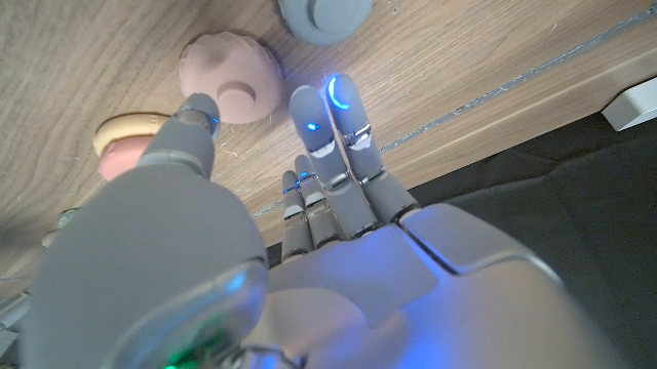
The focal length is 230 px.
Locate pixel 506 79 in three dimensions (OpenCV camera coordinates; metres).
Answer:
(0.217, -0.121, 0.272)

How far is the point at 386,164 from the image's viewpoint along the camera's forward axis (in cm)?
40.9

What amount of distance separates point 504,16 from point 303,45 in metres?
0.174

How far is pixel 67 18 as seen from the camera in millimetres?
128

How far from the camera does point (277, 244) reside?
2.495 feet

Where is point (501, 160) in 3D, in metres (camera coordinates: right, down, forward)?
(0.386, -0.059, 0.497)

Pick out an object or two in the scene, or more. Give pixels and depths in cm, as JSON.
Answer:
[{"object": "pink disk", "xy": [233, 80], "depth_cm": 16.3}]

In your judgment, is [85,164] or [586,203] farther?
[586,203]

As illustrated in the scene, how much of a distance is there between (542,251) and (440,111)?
347 millimetres

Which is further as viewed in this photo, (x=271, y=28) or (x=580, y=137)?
(x=580, y=137)

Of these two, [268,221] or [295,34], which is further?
[268,221]

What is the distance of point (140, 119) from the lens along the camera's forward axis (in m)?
0.187

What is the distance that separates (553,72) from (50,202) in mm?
621

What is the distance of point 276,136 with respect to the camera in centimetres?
26.5

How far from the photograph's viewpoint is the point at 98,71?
0.156m

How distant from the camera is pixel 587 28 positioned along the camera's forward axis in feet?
0.757

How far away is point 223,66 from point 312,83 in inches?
3.13

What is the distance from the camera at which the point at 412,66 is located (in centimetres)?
21.9
